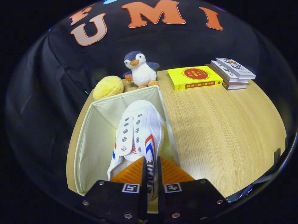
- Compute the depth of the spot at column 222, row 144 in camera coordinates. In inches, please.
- Estimated at 9.7 inches.
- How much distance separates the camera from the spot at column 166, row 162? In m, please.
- The depth is 0.114 meters.
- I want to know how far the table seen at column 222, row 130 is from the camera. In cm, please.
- 27.6 centimeters, roughly.
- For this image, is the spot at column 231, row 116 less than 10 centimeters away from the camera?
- No
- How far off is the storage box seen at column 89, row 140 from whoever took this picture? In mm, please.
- It's 220 millimeters away.
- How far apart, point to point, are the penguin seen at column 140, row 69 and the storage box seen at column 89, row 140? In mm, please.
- Straight line: 402 millimeters.
